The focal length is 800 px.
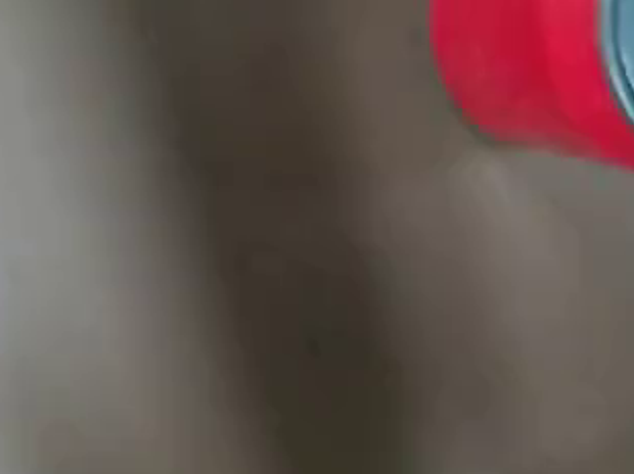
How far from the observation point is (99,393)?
56.9 centimetres

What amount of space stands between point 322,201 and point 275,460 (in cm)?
20.8

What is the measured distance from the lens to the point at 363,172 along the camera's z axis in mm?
571

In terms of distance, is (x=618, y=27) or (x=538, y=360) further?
(x=538, y=360)

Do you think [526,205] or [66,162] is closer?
[66,162]

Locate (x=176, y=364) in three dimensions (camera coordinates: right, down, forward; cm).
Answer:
(-10.3, 9.4, 57.6)

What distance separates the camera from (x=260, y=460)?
23.96 inches

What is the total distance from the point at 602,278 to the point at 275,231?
26.2cm

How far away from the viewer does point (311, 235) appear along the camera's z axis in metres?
0.57

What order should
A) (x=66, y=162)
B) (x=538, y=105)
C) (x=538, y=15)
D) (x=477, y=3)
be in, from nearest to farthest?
1. (x=538, y=15)
2. (x=538, y=105)
3. (x=477, y=3)
4. (x=66, y=162)

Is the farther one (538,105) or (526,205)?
(526,205)

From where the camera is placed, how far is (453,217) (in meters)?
0.59

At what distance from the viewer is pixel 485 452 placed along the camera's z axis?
0.65 m

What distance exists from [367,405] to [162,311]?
177mm

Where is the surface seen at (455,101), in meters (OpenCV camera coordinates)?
(0.095, -0.094, 0.568)

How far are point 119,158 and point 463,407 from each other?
1.079 feet

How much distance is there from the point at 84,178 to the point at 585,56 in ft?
1.06

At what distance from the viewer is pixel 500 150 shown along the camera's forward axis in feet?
1.93

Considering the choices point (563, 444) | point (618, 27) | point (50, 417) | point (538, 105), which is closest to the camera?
point (618, 27)

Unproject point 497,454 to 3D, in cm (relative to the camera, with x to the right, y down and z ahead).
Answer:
(14.9, 18.0, 65.0)

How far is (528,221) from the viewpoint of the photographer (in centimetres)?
60.7

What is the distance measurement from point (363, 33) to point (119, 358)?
284 millimetres

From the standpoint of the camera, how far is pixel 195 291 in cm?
56.6
